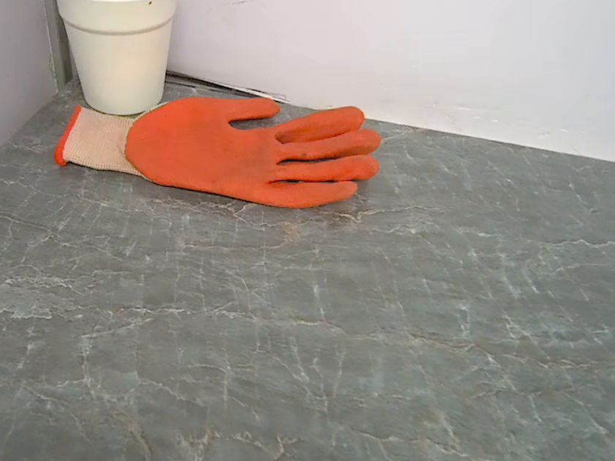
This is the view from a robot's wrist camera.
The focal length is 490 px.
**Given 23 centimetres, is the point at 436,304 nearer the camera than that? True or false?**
false

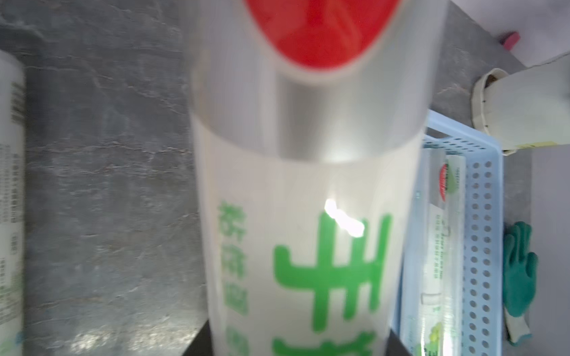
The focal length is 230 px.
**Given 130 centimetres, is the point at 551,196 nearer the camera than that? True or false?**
true

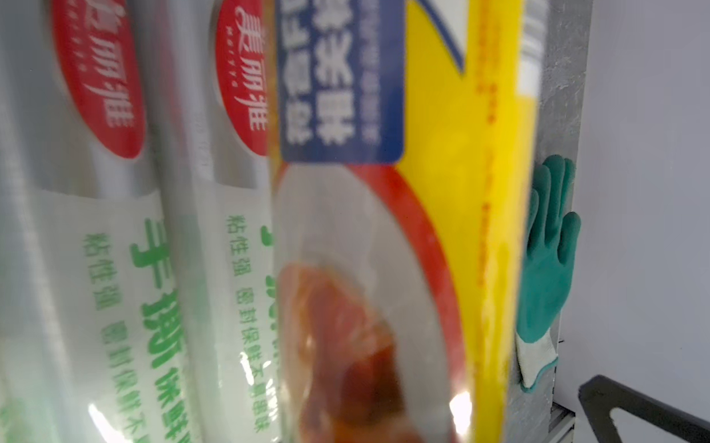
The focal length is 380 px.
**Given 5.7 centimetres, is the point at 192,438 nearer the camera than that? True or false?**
false

